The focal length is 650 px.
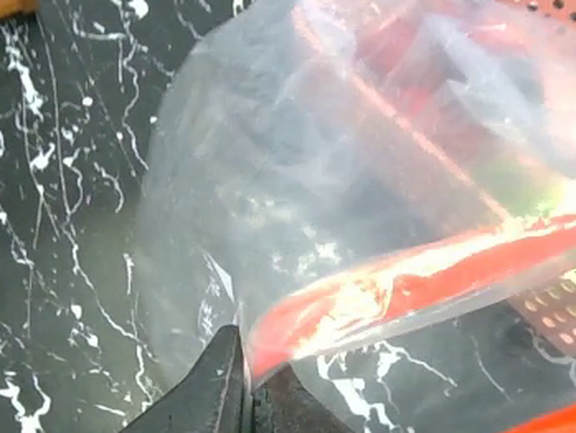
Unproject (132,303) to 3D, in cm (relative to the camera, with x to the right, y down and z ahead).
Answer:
(-9.9, 5.5, 40.6)

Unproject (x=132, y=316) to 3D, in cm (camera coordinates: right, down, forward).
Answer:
(-9.8, 6.3, 40.3)

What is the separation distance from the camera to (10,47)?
467 millimetres

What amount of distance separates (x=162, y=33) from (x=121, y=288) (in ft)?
0.66

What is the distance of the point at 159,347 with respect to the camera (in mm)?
395

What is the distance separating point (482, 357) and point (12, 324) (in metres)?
0.30

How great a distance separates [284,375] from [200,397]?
0.02 meters

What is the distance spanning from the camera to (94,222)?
423 millimetres

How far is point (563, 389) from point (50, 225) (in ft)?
1.16

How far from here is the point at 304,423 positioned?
0.09 metres

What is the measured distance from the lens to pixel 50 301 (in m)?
0.40

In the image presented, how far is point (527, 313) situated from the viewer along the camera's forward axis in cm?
43.3

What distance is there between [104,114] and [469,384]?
1.008 feet

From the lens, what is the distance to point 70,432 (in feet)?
1.21

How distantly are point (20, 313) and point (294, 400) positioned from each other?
1.122 feet

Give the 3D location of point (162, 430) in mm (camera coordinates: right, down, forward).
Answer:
(-17, 29, 84)

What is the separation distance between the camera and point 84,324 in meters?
0.40

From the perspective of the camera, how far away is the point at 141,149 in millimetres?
449
